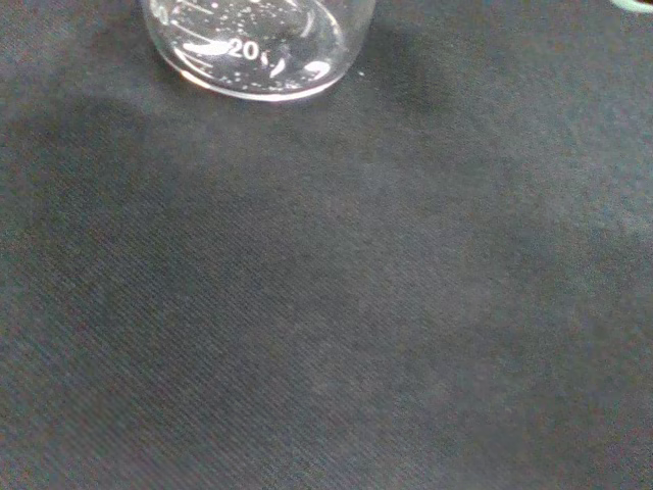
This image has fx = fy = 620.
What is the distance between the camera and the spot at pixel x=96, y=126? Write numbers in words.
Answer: five inches
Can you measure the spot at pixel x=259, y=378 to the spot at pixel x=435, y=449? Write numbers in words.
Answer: one inch
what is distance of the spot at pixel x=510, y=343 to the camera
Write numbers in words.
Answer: four inches
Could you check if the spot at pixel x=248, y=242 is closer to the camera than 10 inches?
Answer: yes
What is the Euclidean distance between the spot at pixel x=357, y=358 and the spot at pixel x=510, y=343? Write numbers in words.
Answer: one inch
